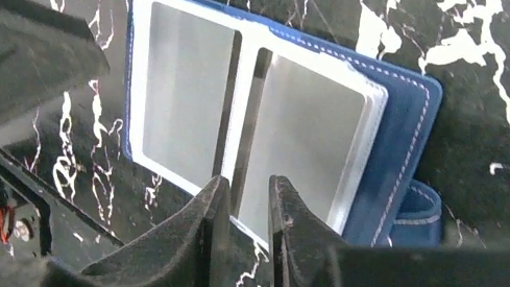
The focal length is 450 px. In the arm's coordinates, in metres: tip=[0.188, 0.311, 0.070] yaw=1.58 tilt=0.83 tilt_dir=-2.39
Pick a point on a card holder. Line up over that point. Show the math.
Card holder: pixel (258, 101)
Where the gripper would land: (318, 146)
Error right in the picture ~ -0.030 m
Error up in the picture ~ 0.014 m
Picture right, in the arm's axes = (cos(yaw), sin(yaw)) = (cos(1.58), sin(1.58)) = (-0.009, 1.000)
Picture up, in the arm's axes = (-sin(yaw), cos(yaw)) = (-1.000, -0.009)
Move = error right * picture right + error up * picture up = -0.030 * (-0.009, 1.000) + 0.014 * (-1.000, -0.009) = (-0.014, -0.030) m
Target = tip + move = (0.188, 0.311) + (-0.014, -0.030) = (0.174, 0.281) m
Distance to move = sqrt((-0.014)**2 + (-0.030)**2) = 0.033 m
Lined up before moving (within 0.02 m)? 0.033 >= 0.02, so no
